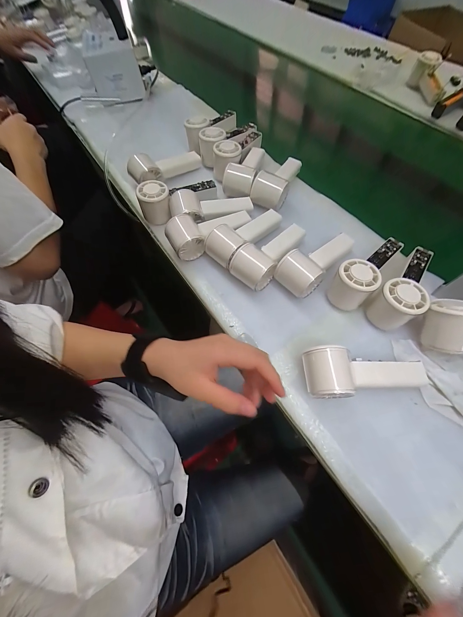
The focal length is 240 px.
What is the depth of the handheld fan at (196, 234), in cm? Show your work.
Endpoints: (179, 259), (244, 210)
Actual size ≈ 14.2 cm
Apparent size = √((244 - 179)² + (259 - 210)²) = 81 px
Depth = focal length · actual size / apparent size = 240 · 14.2 / 81 = 42.1 cm
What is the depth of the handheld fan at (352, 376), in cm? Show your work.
Endpoints: (304, 371), (426, 372)
Actual size ≈ 15.4 cm
Apparent size = √((426 - 304)² + (372 - 371)²) = 122 px
Depth = focal length · actual size / apparent size = 240 · 15.4 / 122 = 30.3 cm
